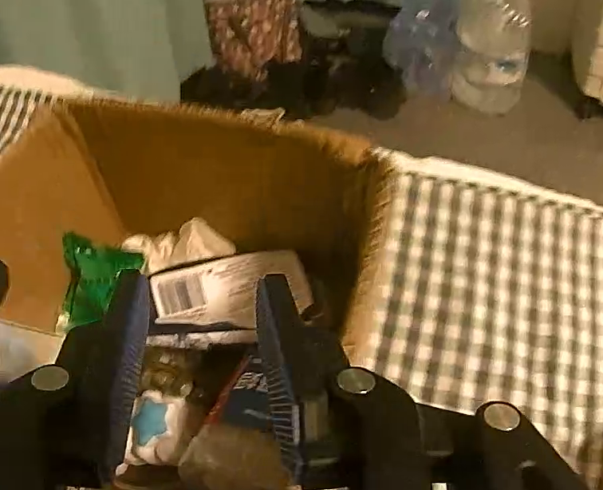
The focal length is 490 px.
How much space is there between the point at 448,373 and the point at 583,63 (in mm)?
1475

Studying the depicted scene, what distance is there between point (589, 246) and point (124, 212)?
1.224 feet

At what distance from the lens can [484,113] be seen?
1398 mm

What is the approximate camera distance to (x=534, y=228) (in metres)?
0.368

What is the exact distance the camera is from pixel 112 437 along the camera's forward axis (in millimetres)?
69

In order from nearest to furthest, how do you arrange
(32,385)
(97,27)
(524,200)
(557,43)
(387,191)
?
1. (32,385)
2. (387,191)
3. (524,200)
4. (97,27)
5. (557,43)

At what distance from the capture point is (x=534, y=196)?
0.382m

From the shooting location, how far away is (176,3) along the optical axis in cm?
114.9

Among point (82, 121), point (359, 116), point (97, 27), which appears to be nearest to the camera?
point (82, 121)

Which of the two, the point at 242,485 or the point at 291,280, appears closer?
the point at 242,485

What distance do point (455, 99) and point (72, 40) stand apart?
1116 millimetres

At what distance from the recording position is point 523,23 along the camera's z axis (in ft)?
3.880

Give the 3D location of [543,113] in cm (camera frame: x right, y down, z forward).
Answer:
(79.1, -37.4, 140.2)

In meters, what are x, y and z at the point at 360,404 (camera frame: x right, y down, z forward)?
(0.010, 0.026, 0.077)

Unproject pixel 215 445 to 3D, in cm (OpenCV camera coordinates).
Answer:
(-3.8, 10.2, 23.2)

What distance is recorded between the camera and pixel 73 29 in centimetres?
83.1

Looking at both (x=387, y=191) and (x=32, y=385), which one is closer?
(x=32, y=385)

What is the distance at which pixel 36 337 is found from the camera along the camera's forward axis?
205mm

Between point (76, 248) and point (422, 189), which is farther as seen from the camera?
point (422, 189)

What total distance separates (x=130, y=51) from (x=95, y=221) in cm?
83.0

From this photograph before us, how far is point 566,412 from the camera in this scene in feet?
0.937

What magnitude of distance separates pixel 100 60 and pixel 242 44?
61.6 cm

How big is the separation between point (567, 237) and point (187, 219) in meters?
0.299
